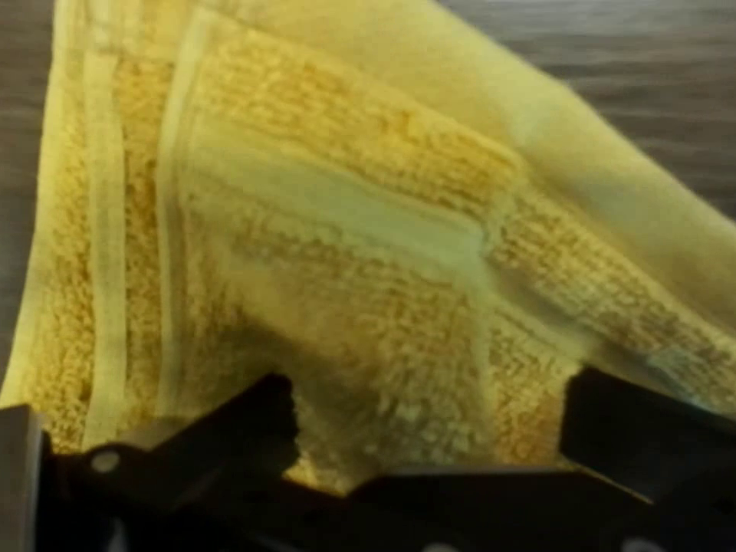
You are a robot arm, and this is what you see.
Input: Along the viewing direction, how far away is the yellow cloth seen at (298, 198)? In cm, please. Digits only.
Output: 12.2
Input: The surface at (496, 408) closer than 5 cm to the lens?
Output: no
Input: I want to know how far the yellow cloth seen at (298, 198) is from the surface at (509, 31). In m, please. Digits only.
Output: 0.054
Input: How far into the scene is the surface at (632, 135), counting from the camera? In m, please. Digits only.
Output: 0.123
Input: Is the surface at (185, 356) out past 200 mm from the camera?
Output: no
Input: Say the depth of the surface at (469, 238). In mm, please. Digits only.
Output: 126
